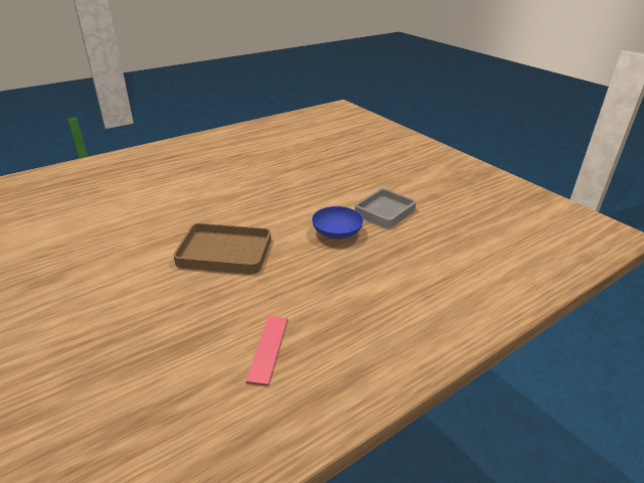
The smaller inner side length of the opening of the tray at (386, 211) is 0.070 m.
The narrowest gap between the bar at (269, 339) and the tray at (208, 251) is 0.101 m.
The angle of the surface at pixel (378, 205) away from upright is 89 degrees.
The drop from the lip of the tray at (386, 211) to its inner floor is 0.013 m.
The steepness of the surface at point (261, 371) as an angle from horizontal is 0 degrees.
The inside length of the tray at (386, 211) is 0.083 m.
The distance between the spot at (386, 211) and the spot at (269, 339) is 0.374 m.
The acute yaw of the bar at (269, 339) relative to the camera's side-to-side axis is 82 degrees.
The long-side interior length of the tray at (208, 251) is 0.130 m.
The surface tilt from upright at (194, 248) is 90 degrees.
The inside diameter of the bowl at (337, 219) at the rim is 0.085 m.
